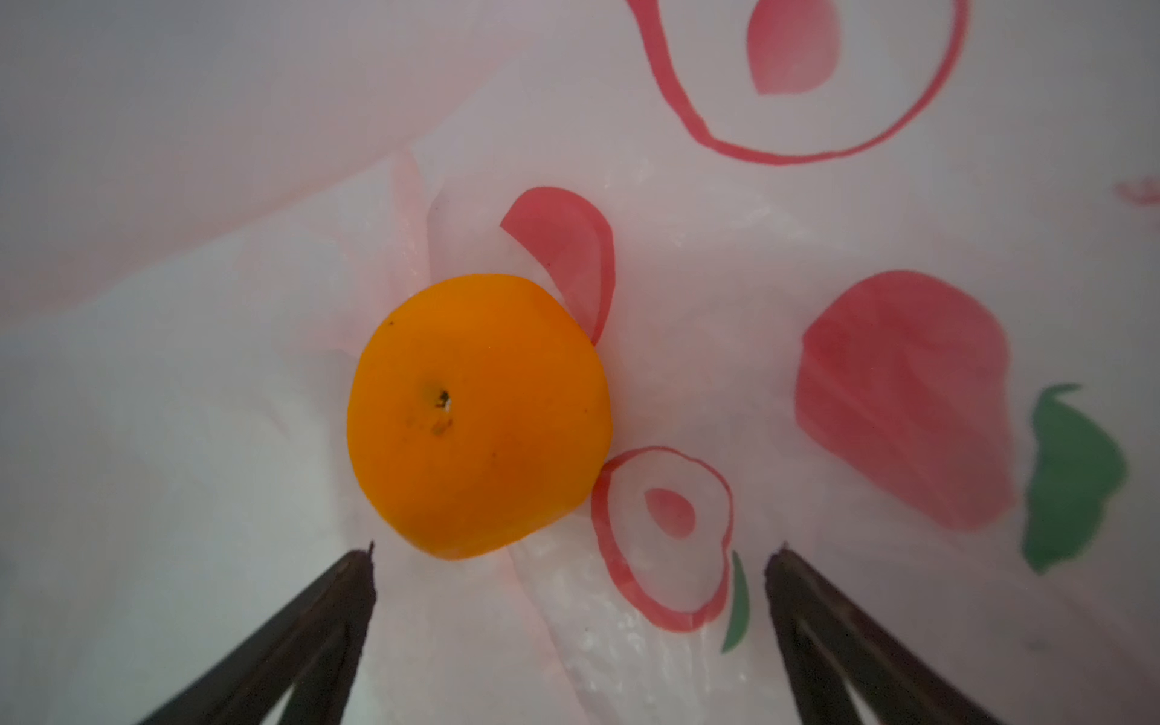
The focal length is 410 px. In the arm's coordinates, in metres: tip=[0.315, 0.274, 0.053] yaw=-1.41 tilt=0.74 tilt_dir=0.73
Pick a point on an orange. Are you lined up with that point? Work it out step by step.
Orange: pixel (477, 414)
Going straight down, the gripper lands at: (621, 535)
Gap right in the picture: about -0.025 m
Gap up in the picture: about 0.035 m
Picture right, in the arm's axes = (cos(yaw), sin(yaw)) = (cos(-1.41), sin(-1.41)) = (0.160, -0.987)
Picture up, in the arm's axes = (-sin(yaw), cos(yaw)) = (0.987, 0.160)
Move = gap right * picture right + gap up * picture up = -0.025 * (0.160, -0.987) + 0.035 * (0.987, 0.160) = (0.031, 0.030) m
Target = tip + move = (0.315, 0.274) + (0.031, 0.030) = (0.346, 0.304) m
Length of the move = sqrt(0.031^2 + 0.030^2) = 0.043 m
Lined up (within 0.02 m)? 0.043 >= 0.02, so no
